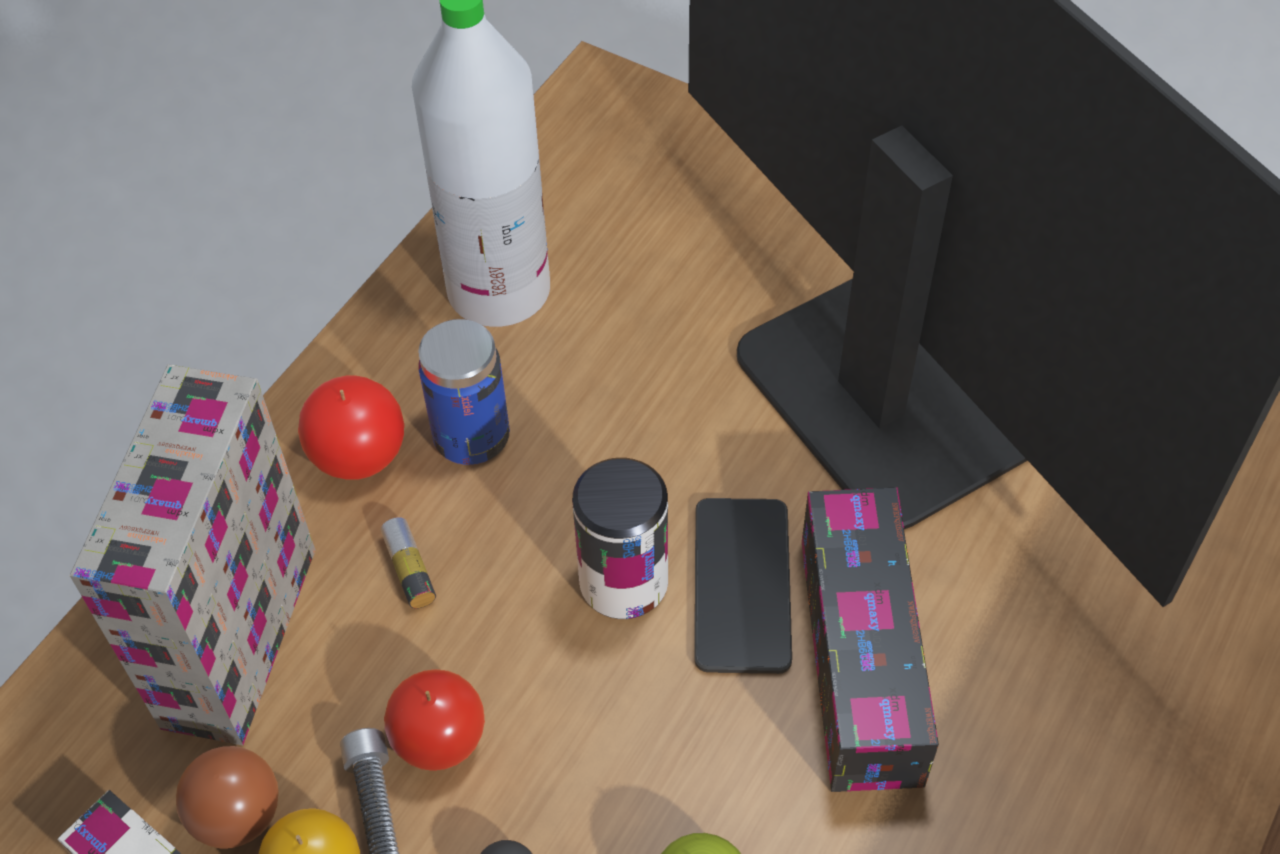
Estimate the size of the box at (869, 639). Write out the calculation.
Actual size ≈ 21.2 cm
Edges: (851, 489), (887, 788)
Apparent size = √((887 - 851)² + (788 - 489)²) = 301 px
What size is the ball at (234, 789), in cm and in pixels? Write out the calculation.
Actual size ≈ 6.6 cm
Edges: (190, 834), (264, 760)
Apparent size = √((264 - 190)² + (834 - 760)²) = 105 px
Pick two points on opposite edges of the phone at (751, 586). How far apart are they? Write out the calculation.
Actual size ≈ 6.9 cm
Edges: (695, 586), (789, 586)
Apparent size = 789 - 695 = 94 px
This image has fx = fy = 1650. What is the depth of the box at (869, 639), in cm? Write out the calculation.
Distance from the camera = focal length · actual size / apparent size = 1650 · 21.2 / 301 = 116.2 cm
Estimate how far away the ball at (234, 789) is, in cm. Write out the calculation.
Distance from the camera = focal length · actual size / apparent size = 1650 · 6.6 / 105 = 103.7 cm
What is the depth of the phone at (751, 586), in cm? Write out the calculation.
Distance from the camera = focal length · actual size / apparent size = 1650 · 6.9 / 94 = 121.1 cm
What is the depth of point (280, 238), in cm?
225.6
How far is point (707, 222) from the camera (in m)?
1.436
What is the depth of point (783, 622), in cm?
120.0
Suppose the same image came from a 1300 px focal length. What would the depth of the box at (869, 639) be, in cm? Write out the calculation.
Distance from the camera = focal length · actual size / apparent size = 1300 · 21.2 / 301 = 91.6 cm
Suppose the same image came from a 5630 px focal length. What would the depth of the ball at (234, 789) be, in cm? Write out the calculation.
Distance from the camera = focal length · actual size / apparent size = 5630 · 6.6 / 105 = 353.9 cm
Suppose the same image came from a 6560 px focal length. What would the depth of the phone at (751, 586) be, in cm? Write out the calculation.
Distance from the camera = focal length · actual size / apparent size = 6560 · 6.9 / 94 = 481.5 cm
